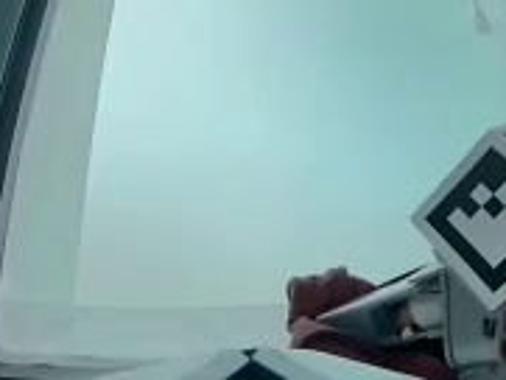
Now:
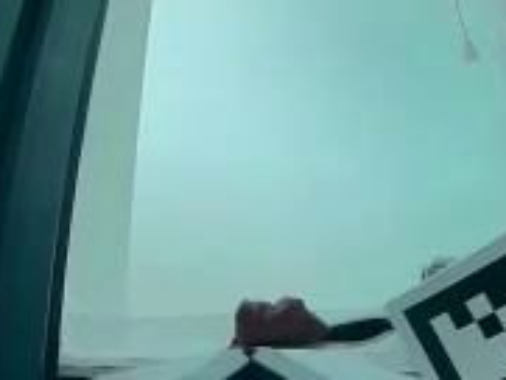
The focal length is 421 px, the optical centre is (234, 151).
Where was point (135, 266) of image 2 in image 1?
[88, 245]
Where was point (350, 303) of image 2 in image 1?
hidden
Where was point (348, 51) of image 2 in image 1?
[345, 16]
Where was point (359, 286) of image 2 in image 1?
hidden
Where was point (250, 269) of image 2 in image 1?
[226, 253]
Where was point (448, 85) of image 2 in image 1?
[453, 61]
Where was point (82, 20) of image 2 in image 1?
out of view
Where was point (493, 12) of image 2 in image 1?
out of view
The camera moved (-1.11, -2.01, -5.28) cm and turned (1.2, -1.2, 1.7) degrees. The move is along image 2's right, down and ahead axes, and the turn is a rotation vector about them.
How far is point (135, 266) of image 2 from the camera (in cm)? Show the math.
Same point in image 1: (88, 245)
Lens distortion: too large to triangulate
Depth by eye ≈ 32.1 cm
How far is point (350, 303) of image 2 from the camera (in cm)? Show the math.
Same point in image 1: hidden, so can't triangulate
Depth by eye ≈ 38.9 cm
